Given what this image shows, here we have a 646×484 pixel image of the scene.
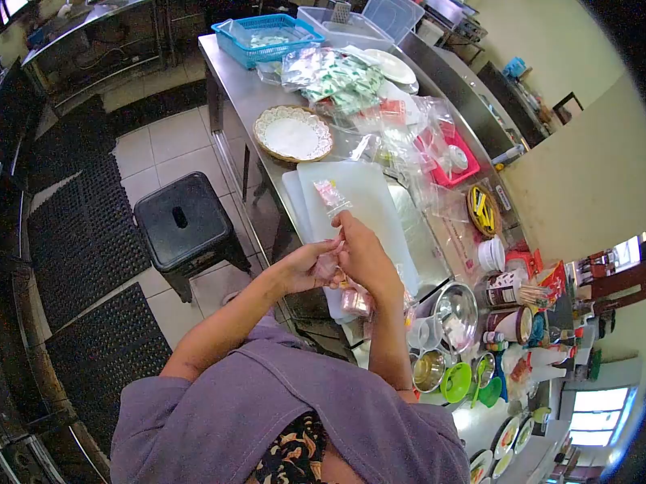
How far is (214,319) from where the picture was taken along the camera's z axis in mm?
312

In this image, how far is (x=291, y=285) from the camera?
14.24 inches

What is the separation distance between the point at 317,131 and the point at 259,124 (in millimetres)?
156

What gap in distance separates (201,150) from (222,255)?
1.110 m

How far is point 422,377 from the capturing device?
1.738 feet

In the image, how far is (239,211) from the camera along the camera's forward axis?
1.328 m

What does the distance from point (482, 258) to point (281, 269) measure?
67.1cm

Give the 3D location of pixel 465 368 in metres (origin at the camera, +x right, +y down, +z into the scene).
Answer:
(0.412, 0.342, 0.548)

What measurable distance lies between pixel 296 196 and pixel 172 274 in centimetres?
56.2

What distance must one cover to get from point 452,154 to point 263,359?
83.5cm

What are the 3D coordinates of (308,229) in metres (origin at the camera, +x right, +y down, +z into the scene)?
(-0.030, -0.025, 0.524)

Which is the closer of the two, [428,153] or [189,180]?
[428,153]

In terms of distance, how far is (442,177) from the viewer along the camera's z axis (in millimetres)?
703

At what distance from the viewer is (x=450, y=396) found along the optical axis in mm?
510

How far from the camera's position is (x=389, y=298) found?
0.322m

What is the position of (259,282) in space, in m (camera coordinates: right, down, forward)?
(-0.091, 0.058, 0.348)

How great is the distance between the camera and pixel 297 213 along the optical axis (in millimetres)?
534

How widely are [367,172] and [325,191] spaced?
0.140 meters

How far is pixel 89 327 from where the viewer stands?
913 millimetres
